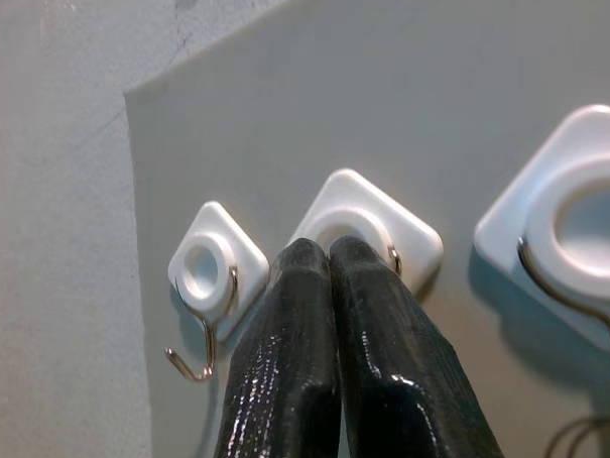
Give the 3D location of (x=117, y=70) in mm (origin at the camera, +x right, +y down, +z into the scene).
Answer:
(-104, -88, 225)

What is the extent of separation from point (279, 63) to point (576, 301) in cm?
12.4

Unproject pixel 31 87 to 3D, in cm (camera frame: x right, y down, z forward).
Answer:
(-19.3, -10.0, 28.6)

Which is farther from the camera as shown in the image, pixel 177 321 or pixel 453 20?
pixel 177 321

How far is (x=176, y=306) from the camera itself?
7.33 inches

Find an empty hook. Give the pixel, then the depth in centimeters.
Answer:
(210, 347), 16.9 centimeters

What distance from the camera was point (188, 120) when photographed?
188mm

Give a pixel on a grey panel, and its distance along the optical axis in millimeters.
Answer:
(400, 83), 128 millimeters

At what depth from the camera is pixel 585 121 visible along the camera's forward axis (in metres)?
0.097

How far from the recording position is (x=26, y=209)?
288 mm

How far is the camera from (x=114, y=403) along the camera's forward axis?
21.5 centimetres

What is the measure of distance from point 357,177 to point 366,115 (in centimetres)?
2.1

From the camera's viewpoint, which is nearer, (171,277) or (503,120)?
(503,120)

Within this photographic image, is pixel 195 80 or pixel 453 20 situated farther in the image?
pixel 195 80

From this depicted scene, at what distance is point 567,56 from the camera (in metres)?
0.103

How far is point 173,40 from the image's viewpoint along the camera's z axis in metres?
0.197

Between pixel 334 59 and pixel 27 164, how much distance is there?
0.255 metres

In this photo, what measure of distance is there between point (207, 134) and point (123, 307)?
0.341 feet

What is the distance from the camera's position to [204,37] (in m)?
0.184
